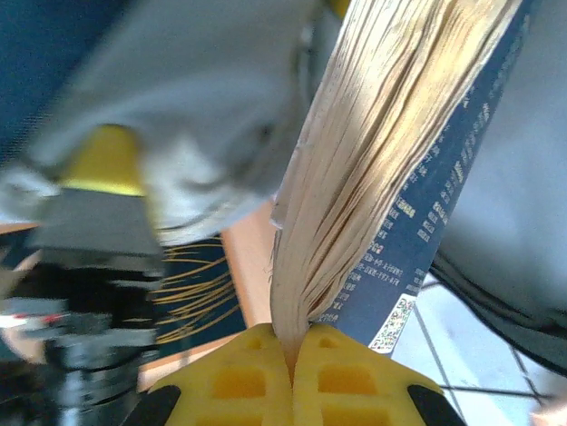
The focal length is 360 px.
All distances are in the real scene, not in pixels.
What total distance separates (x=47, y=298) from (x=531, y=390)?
0.330 metres

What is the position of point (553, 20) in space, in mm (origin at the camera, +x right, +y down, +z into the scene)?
(142, -101, 188)

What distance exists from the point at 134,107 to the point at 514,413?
35.7 cm

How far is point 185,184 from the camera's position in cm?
20.8

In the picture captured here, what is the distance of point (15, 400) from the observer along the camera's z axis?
0.654 feet

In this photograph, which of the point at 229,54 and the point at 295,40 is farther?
the point at 295,40

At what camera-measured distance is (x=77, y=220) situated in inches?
6.71

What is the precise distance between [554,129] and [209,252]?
2.095 ft

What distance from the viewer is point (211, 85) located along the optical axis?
0.200m

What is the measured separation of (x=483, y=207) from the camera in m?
0.258

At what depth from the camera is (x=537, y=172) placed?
22.2cm

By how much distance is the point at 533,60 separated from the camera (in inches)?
7.95

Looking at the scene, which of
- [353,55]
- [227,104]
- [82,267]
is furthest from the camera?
[227,104]

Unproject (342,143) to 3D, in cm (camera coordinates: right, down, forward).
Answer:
(1.4, -1.6, 8.3)

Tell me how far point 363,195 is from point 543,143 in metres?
0.189

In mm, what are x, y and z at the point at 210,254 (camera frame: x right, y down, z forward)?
(-153, 87, 745)

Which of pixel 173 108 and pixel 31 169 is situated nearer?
pixel 31 169

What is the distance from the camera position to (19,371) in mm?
210

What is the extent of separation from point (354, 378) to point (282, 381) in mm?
15

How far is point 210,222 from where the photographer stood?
8.91 inches

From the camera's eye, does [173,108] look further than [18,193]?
Yes

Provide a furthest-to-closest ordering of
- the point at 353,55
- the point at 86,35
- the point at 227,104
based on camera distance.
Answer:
the point at 227,104 > the point at 86,35 > the point at 353,55
